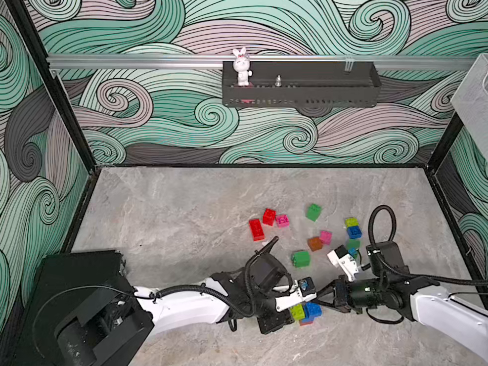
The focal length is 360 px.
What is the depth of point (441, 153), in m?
1.213
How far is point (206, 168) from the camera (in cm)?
122.7
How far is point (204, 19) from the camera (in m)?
0.907
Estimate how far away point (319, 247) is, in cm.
102.4
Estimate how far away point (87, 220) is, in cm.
109.5
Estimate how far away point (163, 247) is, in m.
1.031
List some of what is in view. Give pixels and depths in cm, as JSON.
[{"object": "white rabbit figurine", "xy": [241, 62], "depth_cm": 90.6}]
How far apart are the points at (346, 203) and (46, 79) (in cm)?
94.6
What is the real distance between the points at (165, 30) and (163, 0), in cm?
7.3
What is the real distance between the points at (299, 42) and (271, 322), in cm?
70.7
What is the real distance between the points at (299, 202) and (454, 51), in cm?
59.3
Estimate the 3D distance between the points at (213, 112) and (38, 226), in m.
0.595
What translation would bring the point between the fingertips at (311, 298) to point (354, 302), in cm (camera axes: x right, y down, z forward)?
7.8, -1.1, -7.2
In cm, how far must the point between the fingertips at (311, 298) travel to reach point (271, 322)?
12.8
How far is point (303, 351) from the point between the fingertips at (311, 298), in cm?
12.8
